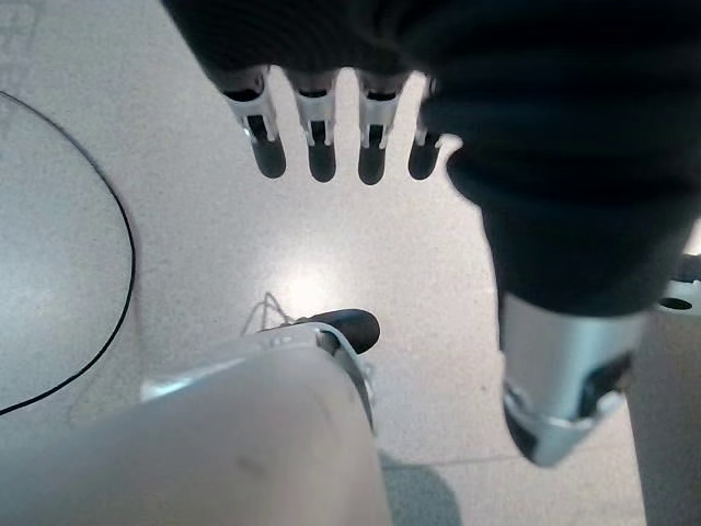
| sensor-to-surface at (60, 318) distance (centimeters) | 46.1 |
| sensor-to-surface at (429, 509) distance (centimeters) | 47.5 |
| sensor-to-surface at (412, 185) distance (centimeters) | 60.4 |
